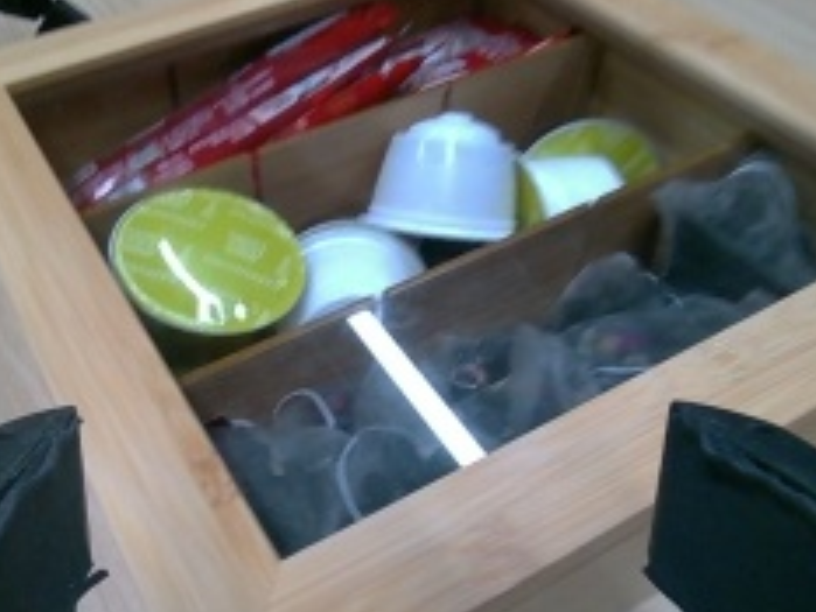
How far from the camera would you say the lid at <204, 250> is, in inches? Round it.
about 8 inches
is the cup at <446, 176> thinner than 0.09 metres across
yes
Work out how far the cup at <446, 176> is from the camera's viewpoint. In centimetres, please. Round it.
about 22 centimetres
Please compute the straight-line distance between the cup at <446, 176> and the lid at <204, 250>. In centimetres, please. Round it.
about 8 centimetres
